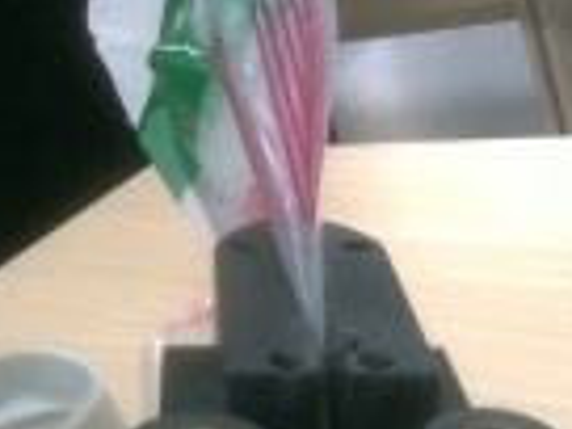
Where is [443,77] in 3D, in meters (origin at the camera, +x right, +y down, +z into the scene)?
(0.445, -0.391, 2.682)

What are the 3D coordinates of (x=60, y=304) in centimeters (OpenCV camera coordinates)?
(-14.8, 6.0, 59.0)

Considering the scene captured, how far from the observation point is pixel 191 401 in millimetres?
85

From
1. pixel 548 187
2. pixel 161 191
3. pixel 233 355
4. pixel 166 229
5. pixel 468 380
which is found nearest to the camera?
pixel 233 355

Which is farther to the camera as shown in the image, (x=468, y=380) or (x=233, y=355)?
(x=468, y=380)

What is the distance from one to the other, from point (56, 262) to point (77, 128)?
36.87 inches

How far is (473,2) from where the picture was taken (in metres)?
1.941

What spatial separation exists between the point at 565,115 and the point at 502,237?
154.6 cm

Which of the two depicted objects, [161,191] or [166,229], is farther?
[161,191]

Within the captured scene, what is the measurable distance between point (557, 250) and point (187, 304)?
0.677ft

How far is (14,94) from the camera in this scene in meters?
1.483

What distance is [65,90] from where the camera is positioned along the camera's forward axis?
1.542 m

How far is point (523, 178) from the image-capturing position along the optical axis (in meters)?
0.526

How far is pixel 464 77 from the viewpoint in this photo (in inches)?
102.73

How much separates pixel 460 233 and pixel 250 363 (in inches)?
16.71

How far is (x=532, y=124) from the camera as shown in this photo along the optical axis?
2.197m

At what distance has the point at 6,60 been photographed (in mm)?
1473
